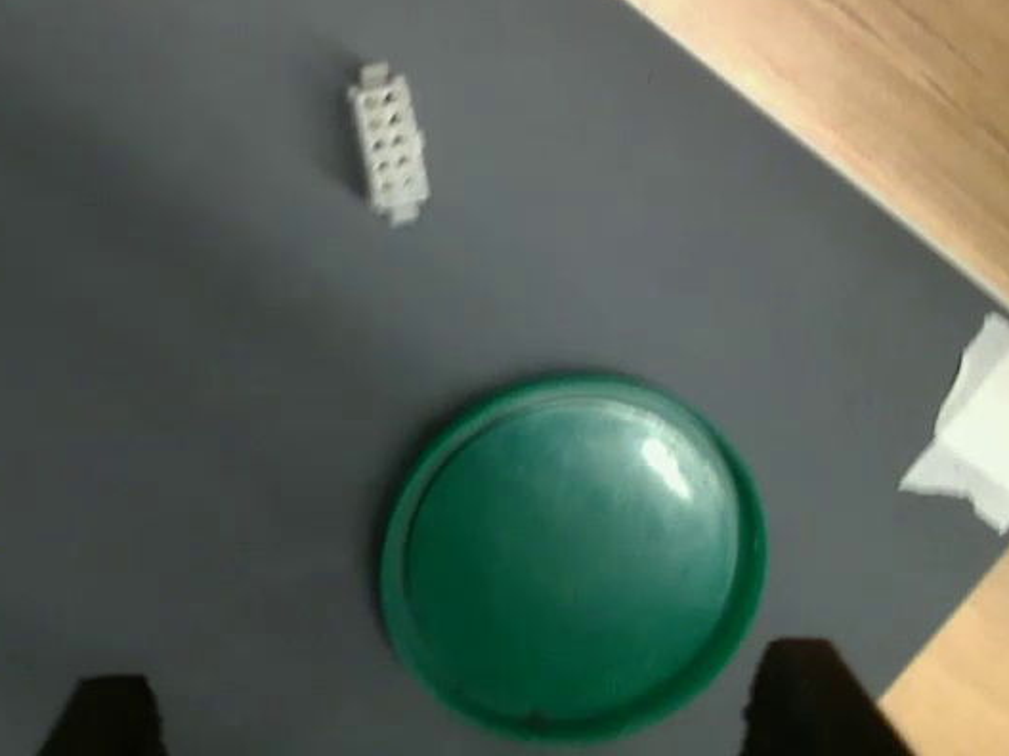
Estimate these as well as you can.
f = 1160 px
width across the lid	3.5 inches.
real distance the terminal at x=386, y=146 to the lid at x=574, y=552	4.1 inches.
